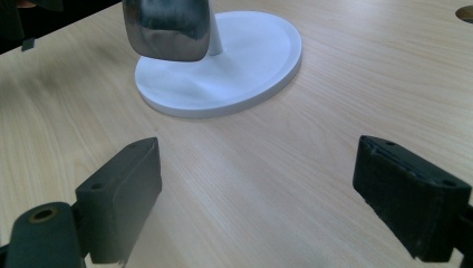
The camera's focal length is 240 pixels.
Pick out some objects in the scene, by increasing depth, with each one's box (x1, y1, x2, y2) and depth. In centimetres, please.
1. shiny metal cup: [122, 0, 211, 61], 21.3 cm
2. white round stand: [135, 11, 302, 118], 28.6 cm

